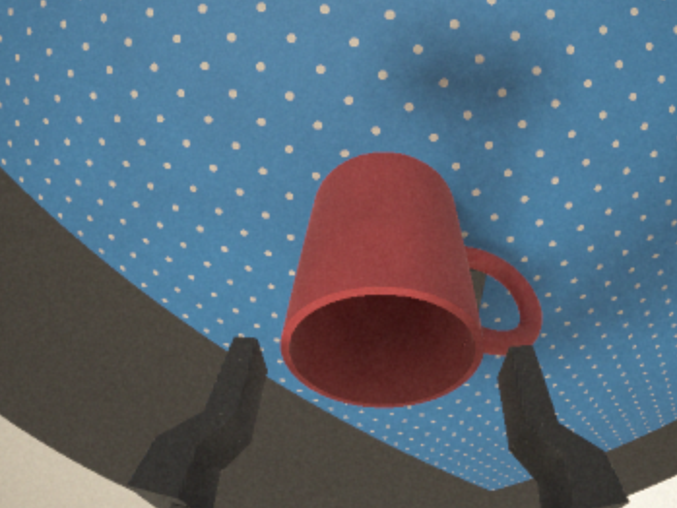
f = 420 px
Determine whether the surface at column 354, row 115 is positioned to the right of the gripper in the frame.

no

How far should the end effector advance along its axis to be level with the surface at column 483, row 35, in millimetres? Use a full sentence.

Along the tool axis, the surface at column 483, row 35 sits beyond the tool tip by 93 millimetres.

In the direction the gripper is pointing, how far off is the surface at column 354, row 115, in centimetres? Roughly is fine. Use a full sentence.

Looking down the gripper's axis, the fingertips are behind the surface at column 354, row 115 by 9 centimetres.

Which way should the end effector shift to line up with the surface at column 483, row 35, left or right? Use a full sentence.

To bring the tool in line with the surface at column 483, row 35, nudge it right.

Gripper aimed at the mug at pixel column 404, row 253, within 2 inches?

yes

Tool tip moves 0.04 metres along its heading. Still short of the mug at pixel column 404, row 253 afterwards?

no

